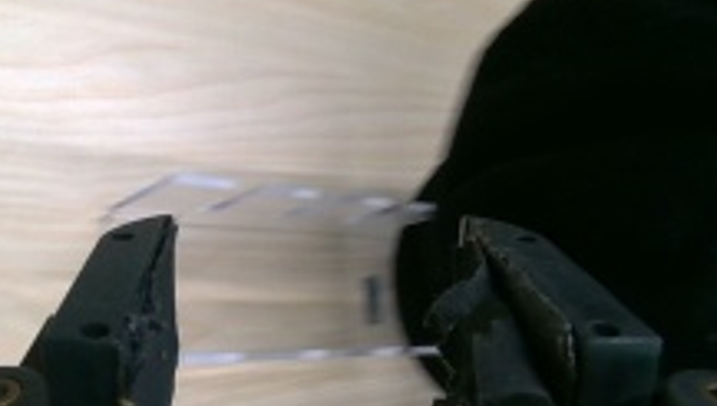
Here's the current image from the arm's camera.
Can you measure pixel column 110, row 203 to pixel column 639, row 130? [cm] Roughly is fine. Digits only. 20
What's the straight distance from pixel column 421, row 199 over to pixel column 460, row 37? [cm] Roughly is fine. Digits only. 14
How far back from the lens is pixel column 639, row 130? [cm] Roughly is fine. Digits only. 24
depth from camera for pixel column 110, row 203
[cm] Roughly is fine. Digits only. 30
